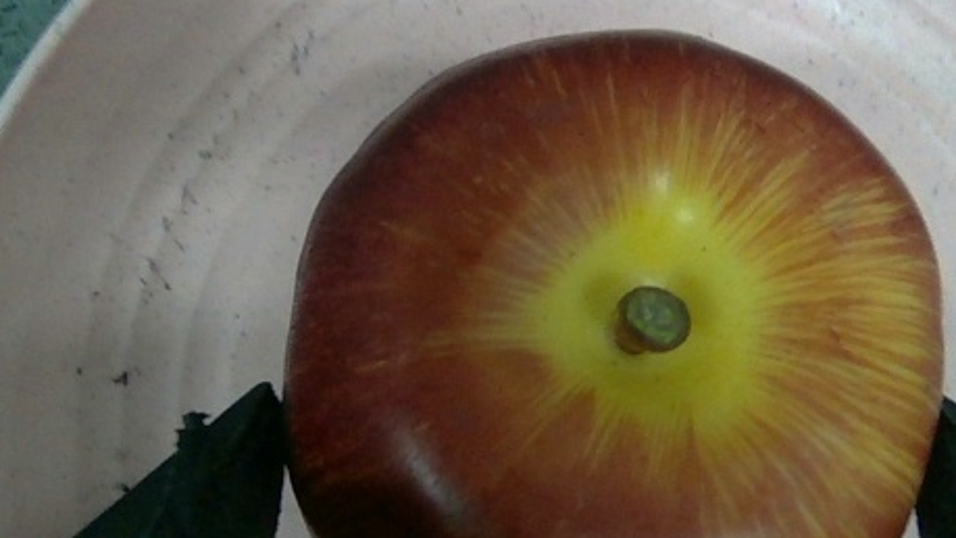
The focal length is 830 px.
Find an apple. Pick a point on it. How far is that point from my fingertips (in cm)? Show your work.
Where the fingertips would meet: pixel (588, 413), depth ≈ 10.2 cm
Apple: pixel (615, 363), depth ≈ 8.1 cm
Forward = object depth − fingertip depth = 8.1 − 10.2 = -2.1 cm
Right of the fingertips ≈ 0.1 cm
Down from the fingertips ≈ -0.9 cm
Straight-line distance = √(forward² + right² + down²) = √((-2.1)² + 0.1² + (-0.9)²) = 2.3 cm
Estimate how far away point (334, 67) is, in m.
0.151
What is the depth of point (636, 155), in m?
0.085
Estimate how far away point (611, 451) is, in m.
0.079
